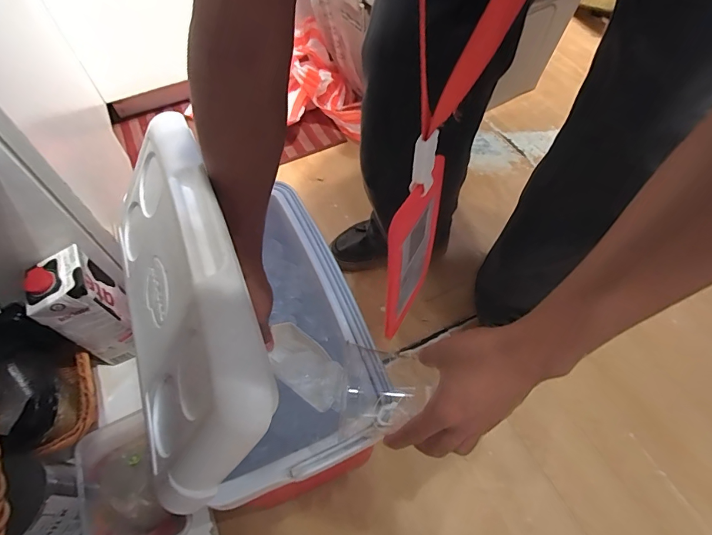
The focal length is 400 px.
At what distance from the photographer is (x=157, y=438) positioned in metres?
0.370

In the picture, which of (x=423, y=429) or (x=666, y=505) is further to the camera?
(x=666, y=505)

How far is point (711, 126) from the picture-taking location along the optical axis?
0.215 meters

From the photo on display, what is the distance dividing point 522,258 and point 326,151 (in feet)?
2.223

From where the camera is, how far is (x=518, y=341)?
0.294 metres

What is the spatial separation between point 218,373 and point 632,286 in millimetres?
274

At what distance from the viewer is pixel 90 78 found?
953 mm

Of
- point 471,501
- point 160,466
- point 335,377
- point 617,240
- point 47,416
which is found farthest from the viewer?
point 471,501

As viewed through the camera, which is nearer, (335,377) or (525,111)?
(335,377)

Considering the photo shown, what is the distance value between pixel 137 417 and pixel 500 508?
21.71 inches

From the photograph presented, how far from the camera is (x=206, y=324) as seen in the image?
299 millimetres

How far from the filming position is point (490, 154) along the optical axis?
108.2cm

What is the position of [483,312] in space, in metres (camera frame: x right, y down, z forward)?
(0.244, 0.086, 0.766)

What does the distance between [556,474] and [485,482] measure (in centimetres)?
11.9

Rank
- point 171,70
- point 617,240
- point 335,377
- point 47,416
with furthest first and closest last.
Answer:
point 171,70 > point 47,416 > point 335,377 > point 617,240

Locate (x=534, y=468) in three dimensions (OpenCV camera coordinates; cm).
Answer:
(28.6, 32.1, 63.9)

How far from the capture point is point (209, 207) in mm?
364

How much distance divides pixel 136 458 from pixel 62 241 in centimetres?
29.6

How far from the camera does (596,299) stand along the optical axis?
0.840 feet

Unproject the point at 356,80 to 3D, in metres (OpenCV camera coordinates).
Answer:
(0.002, -0.493, 1.054)

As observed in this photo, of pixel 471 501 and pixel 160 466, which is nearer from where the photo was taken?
pixel 160 466

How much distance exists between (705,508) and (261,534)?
0.685m

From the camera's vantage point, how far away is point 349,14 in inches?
34.37
